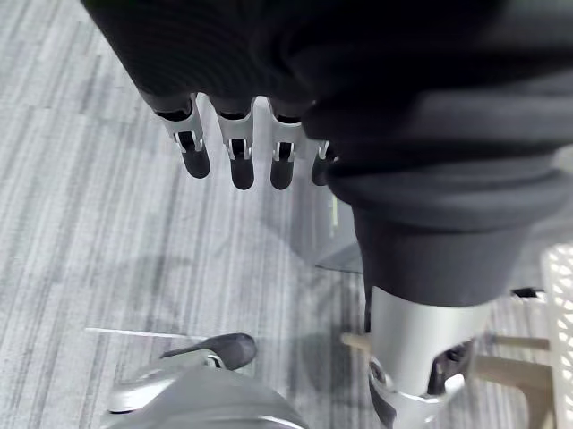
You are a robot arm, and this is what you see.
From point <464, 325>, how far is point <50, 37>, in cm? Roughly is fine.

96 centimeters

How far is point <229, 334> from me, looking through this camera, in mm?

535 millimeters

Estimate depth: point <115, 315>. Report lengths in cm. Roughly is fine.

51 centimeters

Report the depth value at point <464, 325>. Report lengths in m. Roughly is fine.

0.08 meters

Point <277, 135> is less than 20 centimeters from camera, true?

Yep

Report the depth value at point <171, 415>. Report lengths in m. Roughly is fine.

0.20 meters

